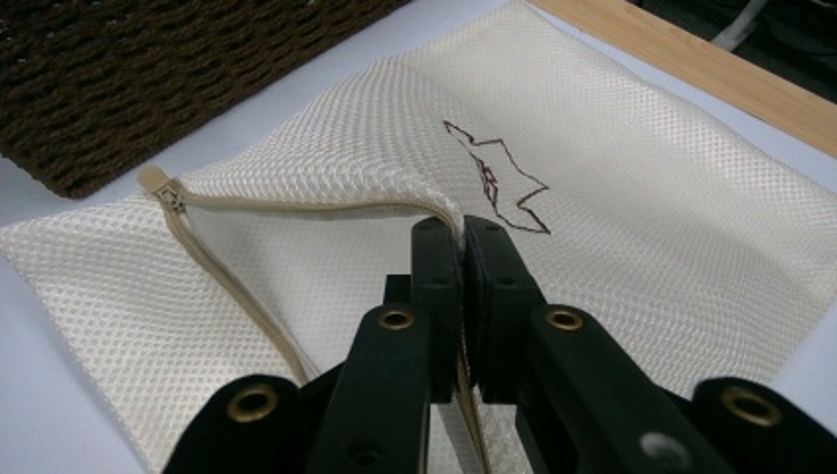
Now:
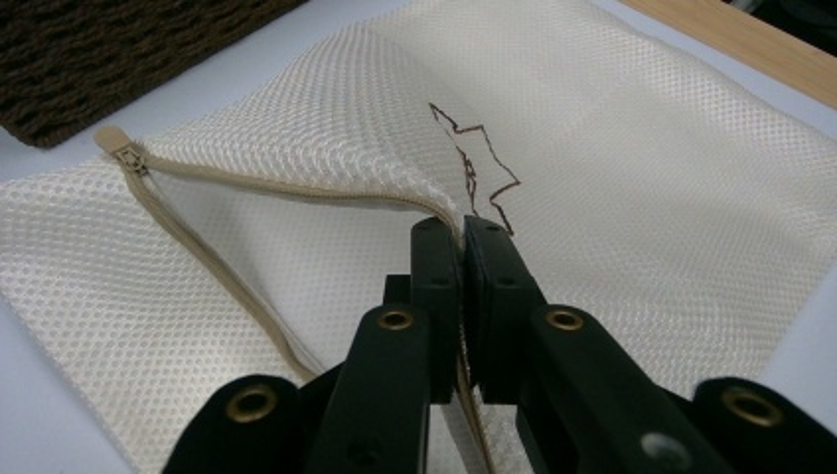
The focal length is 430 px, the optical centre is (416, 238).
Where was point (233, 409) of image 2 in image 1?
on the gripper
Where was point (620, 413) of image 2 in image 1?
on the gripper
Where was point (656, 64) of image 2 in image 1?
[658, 113]
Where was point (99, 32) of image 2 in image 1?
[134, 93]
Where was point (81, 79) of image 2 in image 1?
[115, 135]
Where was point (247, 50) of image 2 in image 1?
[267, 100]
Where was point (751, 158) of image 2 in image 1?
[751, 205]
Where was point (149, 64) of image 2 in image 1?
[176, 117]
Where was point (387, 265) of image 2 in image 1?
hidden
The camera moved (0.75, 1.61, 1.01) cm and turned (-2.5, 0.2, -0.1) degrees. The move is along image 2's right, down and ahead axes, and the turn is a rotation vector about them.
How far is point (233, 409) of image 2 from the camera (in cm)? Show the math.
Same point in image 1: it moves with the camera, so can't triangulate
Estimated depth ≈ 5.8 cm
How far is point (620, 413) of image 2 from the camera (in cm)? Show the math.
Same point in image 1: it moves with the camera, so can't triangulate
Estimated depth ≈ 5.3 cm
